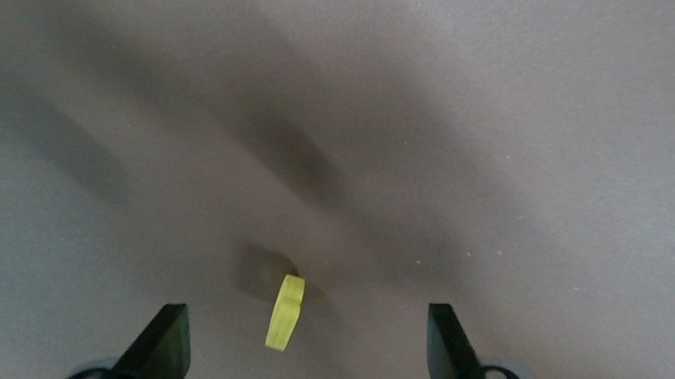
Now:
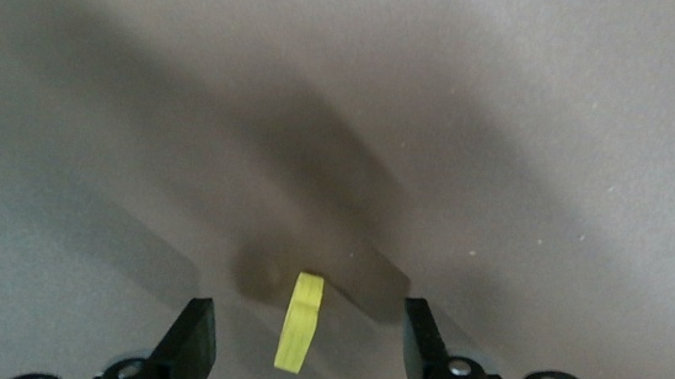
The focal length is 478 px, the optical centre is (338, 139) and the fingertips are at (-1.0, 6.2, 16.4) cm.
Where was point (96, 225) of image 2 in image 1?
[99, 221]
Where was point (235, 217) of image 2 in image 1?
[225, 216]
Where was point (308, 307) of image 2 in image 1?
[293, 301]
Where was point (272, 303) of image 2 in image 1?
[262, 296]
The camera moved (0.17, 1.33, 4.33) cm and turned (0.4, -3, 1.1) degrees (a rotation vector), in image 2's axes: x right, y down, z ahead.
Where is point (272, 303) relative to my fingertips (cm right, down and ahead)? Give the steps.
Same point in image 1: (262, 296)
Lens distortion: small
With the camera's turn undone = (262, 296) rotated by (-0.4, 3, -1.1) degrees = (290, 300)
Parallax in x = 290 - 272 = 18 px
Pixels from centre = 290 - 338 = -48 px
Depth = (focal length * move right - pixels from centre * move ahead) / parallax = (478 * 0.17 - (-48) * 4.33) / 18 = (81.26 - (-207.84)) / 18 = 289.1 / 18 = 16.1 cm
Right of the camera = (x - centre x) * depth / focal length = (272 - 338) * 16.1 / 478 = -2.2 cm
Down from the camera = (y - centre y) * depth / focal length = (303 - 139) * 16.1 / 478 = 5.5 cm
Offset = (right, down, depth) - fingertips = (-2.2, 5.5, 16.1) - (-1.0, 6.2, 16.4) = (-1.2, -0.7, -0.3) cm
Between the fingers? yes
